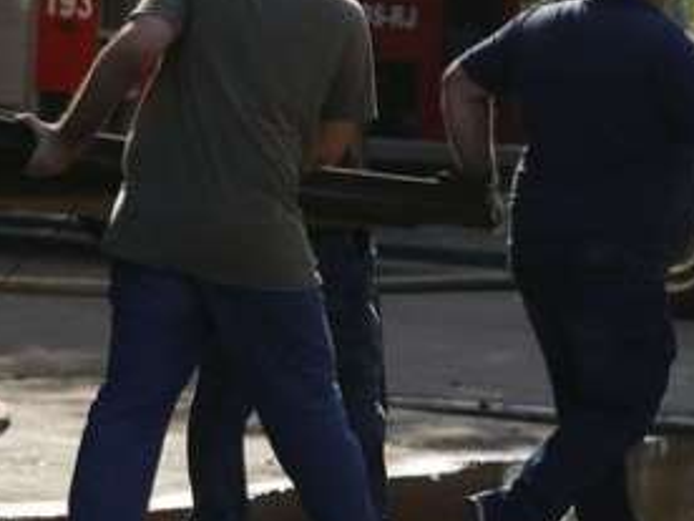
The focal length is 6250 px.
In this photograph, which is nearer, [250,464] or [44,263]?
[250,464]

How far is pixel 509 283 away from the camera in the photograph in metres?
30.7

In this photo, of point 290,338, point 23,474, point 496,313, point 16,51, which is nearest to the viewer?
point 290,338

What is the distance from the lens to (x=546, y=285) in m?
14.6

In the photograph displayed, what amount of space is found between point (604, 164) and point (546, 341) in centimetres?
51

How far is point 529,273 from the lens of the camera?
14.6 meters

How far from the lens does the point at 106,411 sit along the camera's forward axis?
13769mm

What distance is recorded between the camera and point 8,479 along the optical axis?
59.7 ft

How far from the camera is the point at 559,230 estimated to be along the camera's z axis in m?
14.5

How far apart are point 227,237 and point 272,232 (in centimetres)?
11

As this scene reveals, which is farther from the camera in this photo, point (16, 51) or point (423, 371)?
point (16, 51)

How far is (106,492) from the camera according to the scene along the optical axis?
13641 millimetres

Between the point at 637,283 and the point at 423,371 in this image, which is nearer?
the point at 637,283

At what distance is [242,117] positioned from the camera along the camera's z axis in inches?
535

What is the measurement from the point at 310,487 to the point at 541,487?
2.72ft

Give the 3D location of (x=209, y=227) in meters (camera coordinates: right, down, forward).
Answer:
(-0.30, -0.07, 13.62)

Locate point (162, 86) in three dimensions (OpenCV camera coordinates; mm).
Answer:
(-404, -379, 13664)

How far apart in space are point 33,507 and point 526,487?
3.13 meters

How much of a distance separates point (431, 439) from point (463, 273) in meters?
11.9

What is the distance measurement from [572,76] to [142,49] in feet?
4.80

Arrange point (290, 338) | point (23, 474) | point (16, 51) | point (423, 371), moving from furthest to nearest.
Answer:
point (16, 51)
point (423, 371)
point (23, 474)
point (290, 338)

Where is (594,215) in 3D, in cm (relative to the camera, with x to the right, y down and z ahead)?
(57, -10, 1447)

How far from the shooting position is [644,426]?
14.5m
